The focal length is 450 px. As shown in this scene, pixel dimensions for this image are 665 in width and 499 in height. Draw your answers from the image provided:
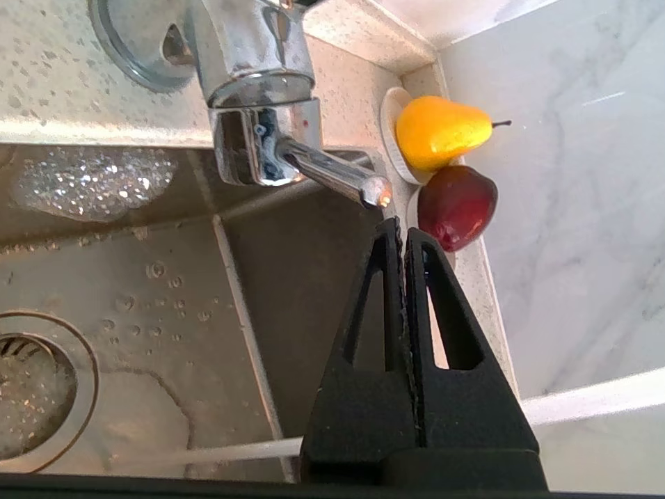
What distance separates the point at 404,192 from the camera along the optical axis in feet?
1.503

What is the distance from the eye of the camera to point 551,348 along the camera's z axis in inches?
19.81

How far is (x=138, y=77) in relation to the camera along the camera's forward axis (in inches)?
8.01

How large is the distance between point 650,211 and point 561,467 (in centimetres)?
31.2

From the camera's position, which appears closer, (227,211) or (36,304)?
(36,304)

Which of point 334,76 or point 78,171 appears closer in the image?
point 78,171

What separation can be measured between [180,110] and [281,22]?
0.236 feet

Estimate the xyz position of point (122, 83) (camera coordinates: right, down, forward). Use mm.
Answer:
(-90, -72, 199)

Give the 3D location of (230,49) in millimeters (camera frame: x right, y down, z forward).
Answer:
(-39, -78, 179)

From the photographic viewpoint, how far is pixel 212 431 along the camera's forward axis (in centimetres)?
47.2

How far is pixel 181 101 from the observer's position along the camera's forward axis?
0.227m

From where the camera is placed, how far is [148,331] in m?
0.445

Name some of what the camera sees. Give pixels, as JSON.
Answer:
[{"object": "chrome lever", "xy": [331, 176]}]

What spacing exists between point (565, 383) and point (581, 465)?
0.333 feet

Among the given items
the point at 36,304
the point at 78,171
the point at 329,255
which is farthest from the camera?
the point at 329,255

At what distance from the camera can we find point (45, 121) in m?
0.168

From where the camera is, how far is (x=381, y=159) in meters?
0.438

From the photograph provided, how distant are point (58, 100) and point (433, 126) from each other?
348 millimetres
